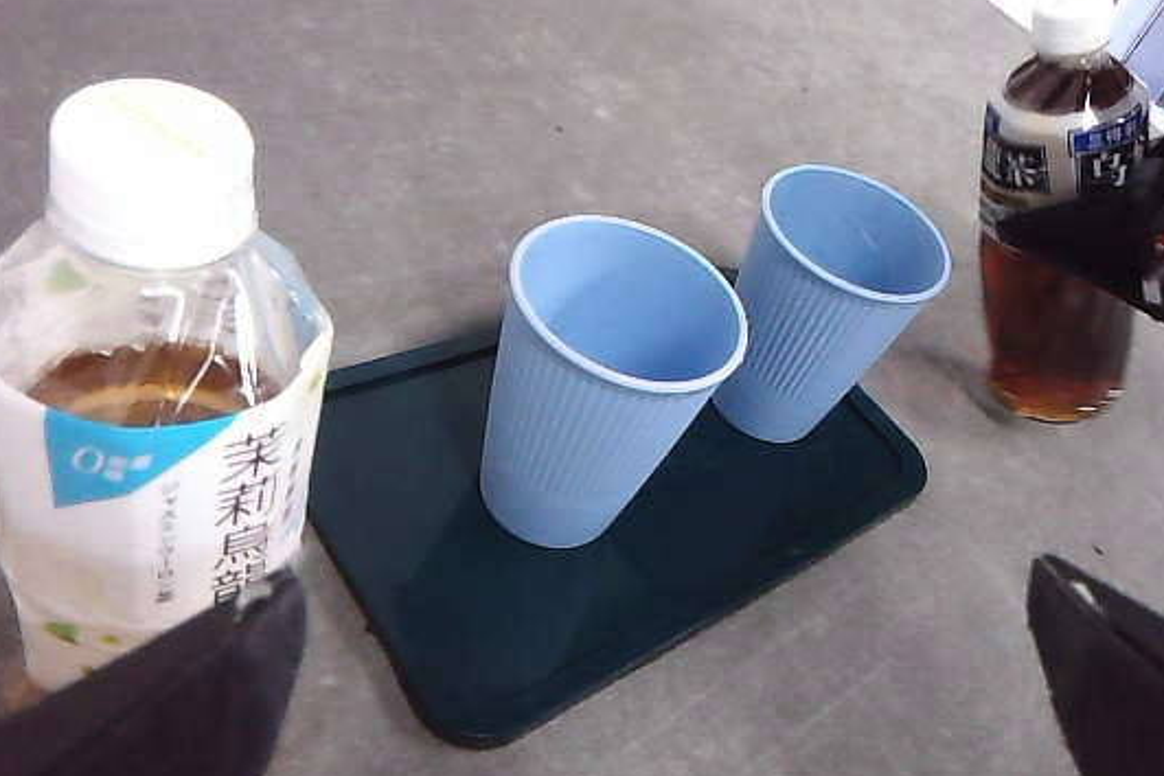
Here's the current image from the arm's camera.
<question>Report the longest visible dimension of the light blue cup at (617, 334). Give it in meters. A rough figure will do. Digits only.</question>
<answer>0.12</answer>
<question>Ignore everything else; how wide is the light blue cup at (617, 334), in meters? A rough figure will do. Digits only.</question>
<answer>0.07</answer>
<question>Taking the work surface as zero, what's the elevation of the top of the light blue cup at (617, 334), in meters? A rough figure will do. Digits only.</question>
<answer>0.11</answer>
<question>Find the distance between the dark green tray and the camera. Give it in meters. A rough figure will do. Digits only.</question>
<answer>0.35</answer>
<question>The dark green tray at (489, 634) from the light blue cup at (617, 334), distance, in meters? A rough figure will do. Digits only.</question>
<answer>0.12</answer>
